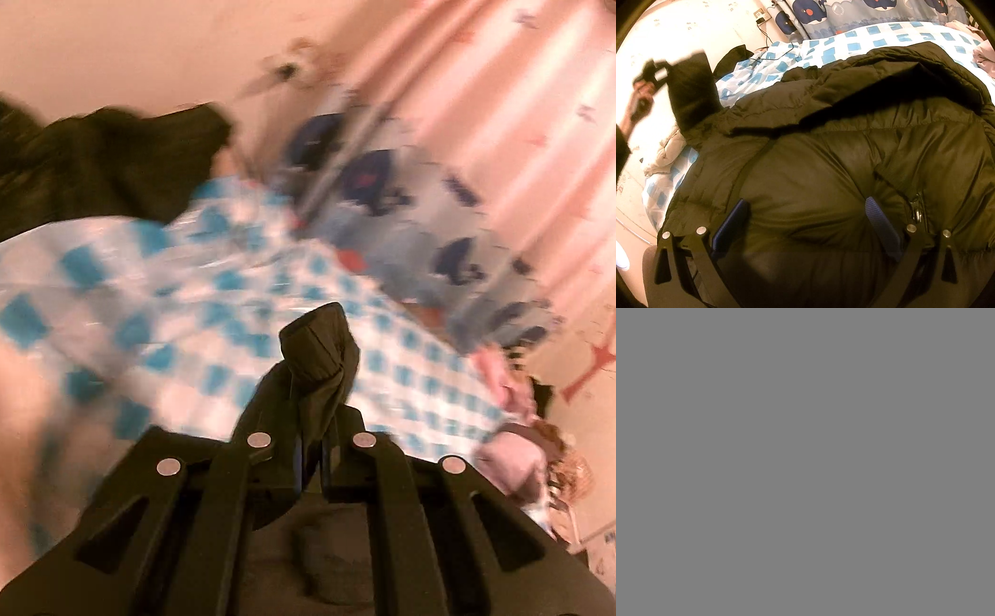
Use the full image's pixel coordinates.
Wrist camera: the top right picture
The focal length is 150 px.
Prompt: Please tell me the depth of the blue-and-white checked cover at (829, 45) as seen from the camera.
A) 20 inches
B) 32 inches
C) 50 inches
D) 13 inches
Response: A

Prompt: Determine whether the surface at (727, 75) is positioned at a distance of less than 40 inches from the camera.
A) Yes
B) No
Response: A

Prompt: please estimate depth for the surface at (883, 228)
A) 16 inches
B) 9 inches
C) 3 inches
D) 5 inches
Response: C

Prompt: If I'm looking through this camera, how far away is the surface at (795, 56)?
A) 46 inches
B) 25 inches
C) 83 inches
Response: B

